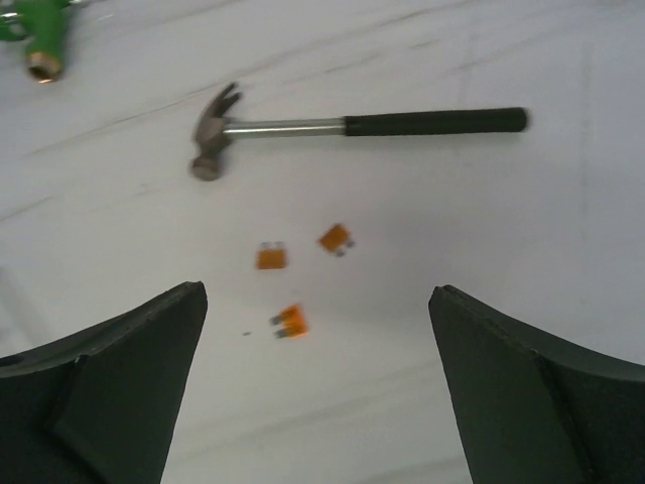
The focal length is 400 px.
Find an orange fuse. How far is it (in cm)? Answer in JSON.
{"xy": [337, 241], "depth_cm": 27.0}
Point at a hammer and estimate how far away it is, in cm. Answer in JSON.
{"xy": [216, 131], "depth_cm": 28.9}
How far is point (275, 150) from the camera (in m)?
0.301
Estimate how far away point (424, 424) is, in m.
0.227
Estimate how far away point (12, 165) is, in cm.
31.1
